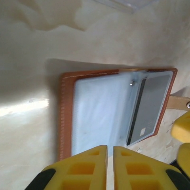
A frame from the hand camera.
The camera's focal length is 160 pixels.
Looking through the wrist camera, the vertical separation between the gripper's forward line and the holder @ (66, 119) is 5 millimetres up.
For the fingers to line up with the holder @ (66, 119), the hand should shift 34 millimetres left.
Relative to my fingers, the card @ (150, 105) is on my right.
